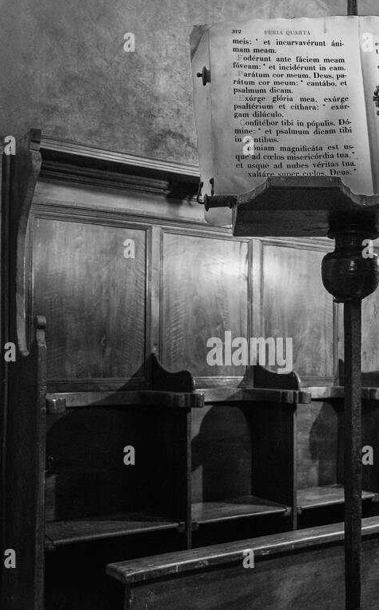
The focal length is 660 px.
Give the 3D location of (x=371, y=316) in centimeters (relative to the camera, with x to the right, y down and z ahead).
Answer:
(110, 7, 392)

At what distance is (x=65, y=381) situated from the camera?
3053 mm

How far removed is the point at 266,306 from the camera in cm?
360

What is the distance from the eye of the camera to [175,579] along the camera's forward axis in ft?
7.02

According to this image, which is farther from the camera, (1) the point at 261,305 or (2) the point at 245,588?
(1) the point at 261,305

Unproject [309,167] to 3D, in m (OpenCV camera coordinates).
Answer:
(0.25, -0.28, 1.39)

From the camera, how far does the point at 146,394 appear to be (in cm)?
294

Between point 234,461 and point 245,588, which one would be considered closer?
point 245,588

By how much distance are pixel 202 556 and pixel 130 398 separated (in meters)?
0.97

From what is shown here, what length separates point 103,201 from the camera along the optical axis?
3272 millimetres

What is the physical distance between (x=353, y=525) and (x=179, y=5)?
3070 millimetres

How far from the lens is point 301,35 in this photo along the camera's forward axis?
149 centimetres

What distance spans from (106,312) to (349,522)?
6.68 feet

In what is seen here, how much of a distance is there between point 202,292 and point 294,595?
1619 millimetres

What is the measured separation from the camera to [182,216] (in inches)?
136

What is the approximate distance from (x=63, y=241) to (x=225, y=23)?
181cm

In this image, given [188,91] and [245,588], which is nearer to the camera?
[245,588]

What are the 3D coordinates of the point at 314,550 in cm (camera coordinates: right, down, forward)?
(48, 95, 243)

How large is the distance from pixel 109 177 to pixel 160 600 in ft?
6.43

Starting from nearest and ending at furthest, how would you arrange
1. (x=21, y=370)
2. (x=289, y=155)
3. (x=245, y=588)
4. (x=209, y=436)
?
1. (x=289, y=155)
2. (x=245, y=588)
3. (x=21, y=370)
4. (x=209, y=436)

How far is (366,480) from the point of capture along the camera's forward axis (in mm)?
3110

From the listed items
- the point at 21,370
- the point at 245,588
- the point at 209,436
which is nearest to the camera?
the point at 245,588

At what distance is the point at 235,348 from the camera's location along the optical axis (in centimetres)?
350
